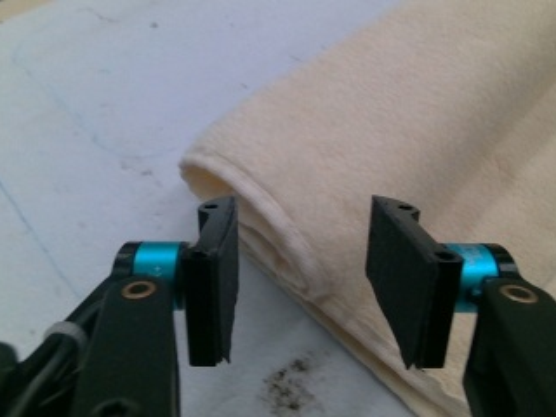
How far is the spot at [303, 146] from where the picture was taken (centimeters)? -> 14.8 centimeters
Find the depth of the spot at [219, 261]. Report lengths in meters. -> 0.076 meters
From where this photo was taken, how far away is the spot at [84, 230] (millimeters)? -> 178 millimeters
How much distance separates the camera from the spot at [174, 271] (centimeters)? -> 7.8 centimeters
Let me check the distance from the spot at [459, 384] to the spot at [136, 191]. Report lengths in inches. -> 6.5 inches
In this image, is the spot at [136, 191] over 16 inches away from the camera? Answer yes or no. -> no
